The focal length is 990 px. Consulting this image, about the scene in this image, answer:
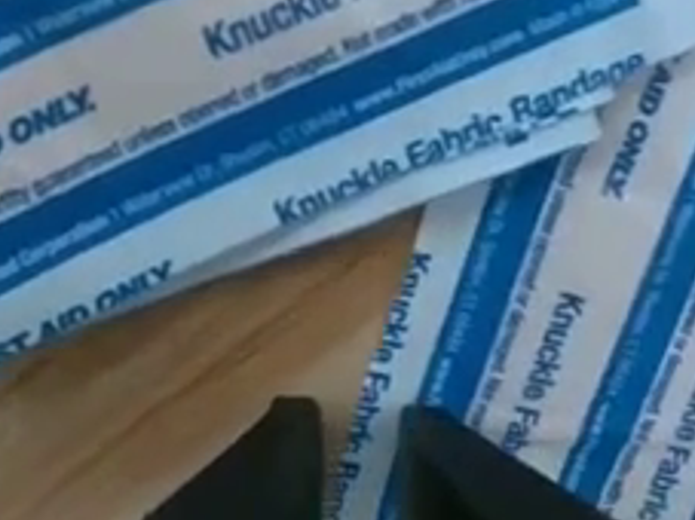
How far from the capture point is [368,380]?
0.106m

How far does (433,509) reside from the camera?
8.9 centimetres

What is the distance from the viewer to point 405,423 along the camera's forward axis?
0.332 feet

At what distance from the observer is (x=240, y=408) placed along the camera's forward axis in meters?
0.103
